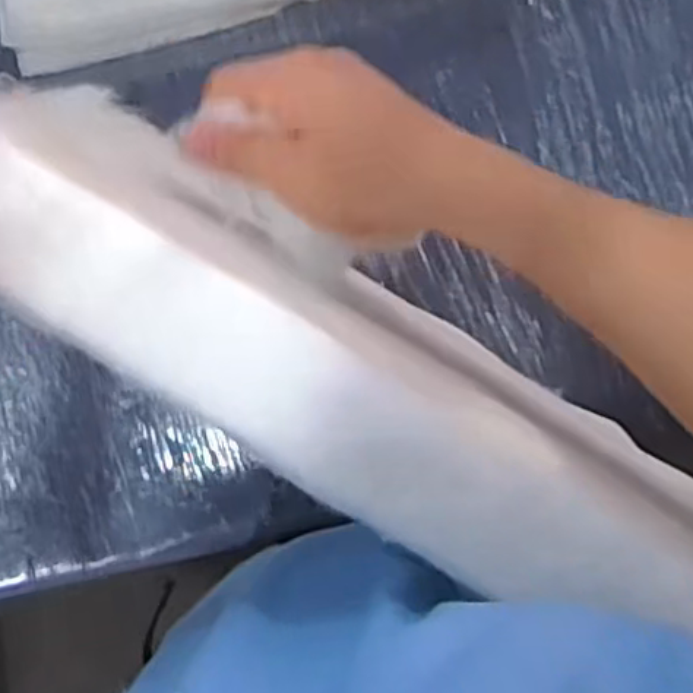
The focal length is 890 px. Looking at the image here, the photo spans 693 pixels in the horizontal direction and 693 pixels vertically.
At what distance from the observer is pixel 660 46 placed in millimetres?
814

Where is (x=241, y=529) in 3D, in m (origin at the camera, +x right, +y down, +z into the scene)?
(-0.096, 0.167, 0.800)

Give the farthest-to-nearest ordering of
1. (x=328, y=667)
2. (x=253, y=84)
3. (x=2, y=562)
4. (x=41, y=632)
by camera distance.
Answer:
1. (x=41, y=632)
2. (x=2, y=562)
3. (x=253, y=84)
4. (x=328, y=667)

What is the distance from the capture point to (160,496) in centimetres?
80.3

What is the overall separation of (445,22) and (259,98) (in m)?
0.471

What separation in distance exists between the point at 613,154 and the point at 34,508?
0.617 meters

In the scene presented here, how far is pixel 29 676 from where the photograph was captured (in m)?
1.452

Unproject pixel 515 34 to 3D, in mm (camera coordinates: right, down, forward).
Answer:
(151, -281, 812)

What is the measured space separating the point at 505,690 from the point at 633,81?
0.659 meters

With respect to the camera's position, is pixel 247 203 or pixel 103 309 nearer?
pixel 103 309

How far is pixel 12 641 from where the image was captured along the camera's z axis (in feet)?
4.753

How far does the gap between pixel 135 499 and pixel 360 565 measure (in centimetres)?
41.6

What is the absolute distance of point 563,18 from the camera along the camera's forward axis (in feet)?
2.659

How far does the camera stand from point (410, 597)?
371mm

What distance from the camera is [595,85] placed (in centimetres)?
81.1

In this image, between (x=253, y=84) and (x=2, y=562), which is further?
(x=2, y=562)

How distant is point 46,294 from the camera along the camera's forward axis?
0.349 m

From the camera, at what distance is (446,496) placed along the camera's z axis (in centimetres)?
34.9

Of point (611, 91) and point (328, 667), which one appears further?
point (611, 91)

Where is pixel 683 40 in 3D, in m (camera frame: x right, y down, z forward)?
(0.300, -0.274, 0.816)

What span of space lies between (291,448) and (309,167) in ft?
0.401

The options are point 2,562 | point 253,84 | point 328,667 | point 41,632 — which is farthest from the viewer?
point 41,632

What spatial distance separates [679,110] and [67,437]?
62.5cm
